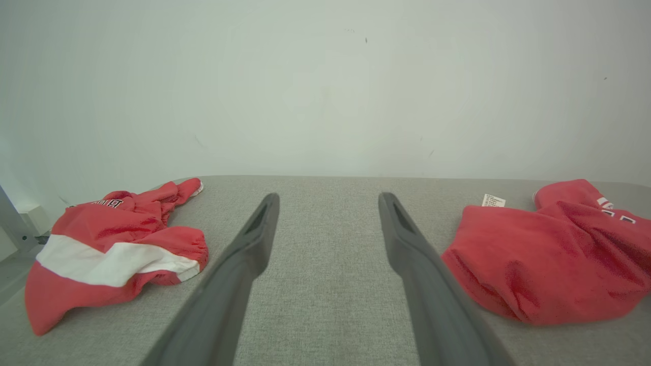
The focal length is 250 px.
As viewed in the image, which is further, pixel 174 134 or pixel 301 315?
pixel 174 134

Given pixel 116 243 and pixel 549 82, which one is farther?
pixel 549 82

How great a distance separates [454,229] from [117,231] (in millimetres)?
395

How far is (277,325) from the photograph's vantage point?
0.689 feet

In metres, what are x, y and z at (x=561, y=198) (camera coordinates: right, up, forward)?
(0.323, -0.004, 0.323)

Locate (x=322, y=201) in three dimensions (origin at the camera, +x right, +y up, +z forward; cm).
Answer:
(-0.6, -1.0, 37.6)

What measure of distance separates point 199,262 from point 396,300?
20.1 centimetres

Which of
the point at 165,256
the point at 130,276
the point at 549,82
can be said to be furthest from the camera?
the point at 549,82

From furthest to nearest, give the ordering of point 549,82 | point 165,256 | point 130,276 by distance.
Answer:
1. point 549,82
2. point 165,256
3. point 130,276

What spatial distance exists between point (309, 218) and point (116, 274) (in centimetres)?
21.0

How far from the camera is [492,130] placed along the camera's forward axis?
1.929 ft

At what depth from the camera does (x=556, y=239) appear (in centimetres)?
22.1

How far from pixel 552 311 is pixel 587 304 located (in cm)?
3.5

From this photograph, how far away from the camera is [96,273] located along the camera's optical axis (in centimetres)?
20.6

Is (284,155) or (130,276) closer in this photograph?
(130,276)

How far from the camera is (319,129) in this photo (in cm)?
58.9

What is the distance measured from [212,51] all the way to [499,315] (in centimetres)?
65.2

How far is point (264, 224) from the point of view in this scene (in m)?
0.09

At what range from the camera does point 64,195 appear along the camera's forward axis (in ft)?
2.21

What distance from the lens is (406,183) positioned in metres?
0.44

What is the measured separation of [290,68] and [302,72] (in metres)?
0.03

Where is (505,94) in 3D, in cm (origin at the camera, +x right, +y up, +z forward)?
(41.4, 23.2, 55.1)

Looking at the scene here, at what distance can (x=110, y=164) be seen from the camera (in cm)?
63.0
